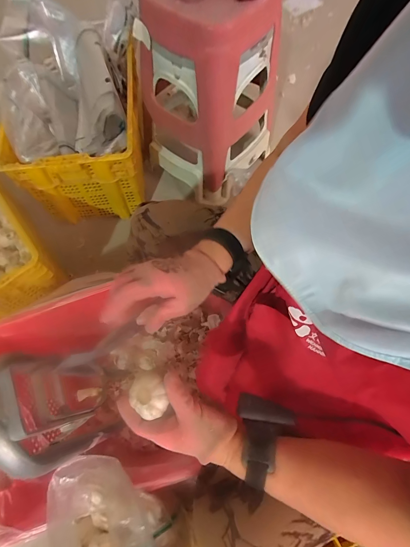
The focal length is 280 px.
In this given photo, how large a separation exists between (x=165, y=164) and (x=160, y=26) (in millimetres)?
346

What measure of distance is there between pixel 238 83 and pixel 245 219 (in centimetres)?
52.0

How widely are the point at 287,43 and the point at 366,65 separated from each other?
1.224m

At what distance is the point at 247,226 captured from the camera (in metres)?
0.378

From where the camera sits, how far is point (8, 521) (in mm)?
409

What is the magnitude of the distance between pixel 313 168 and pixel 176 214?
284 mm

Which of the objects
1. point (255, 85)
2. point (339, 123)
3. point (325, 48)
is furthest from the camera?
point (325, 48)

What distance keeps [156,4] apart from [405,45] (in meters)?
0.692

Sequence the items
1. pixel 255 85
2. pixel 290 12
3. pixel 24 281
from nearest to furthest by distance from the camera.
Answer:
1. pixel 24 281
2. pixel 255 85
3. pixel 290 12

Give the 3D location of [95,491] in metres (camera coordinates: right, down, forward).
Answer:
(-0.175, 0.346, 0.392)

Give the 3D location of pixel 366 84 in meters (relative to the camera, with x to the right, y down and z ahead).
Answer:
(0.097, -0.113, 0.190)

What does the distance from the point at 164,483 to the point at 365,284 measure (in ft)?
1.542

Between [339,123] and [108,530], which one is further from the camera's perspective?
[108,530]

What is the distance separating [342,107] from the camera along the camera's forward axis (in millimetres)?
207

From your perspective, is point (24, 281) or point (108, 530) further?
point (24, 281)

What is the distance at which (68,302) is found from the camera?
1.896ft

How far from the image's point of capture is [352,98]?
19.9 centimetres

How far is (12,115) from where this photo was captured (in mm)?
709

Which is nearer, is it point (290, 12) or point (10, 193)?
point (10, 193)

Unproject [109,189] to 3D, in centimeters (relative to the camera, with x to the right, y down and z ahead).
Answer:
(-28.7, -24.1, 82.2)

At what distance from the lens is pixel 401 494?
0.791 ft

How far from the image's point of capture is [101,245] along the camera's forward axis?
954 mm

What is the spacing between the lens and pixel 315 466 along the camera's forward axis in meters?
0.271
